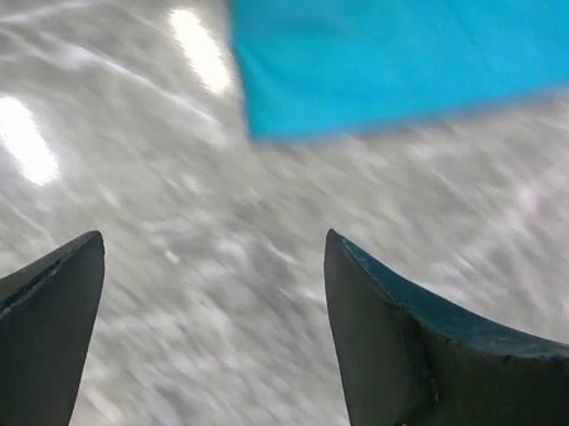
[request] Robot, is the teal cloth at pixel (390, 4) under 50 centimetres from your finger tips? Answer in JSON.
[reply] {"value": true}
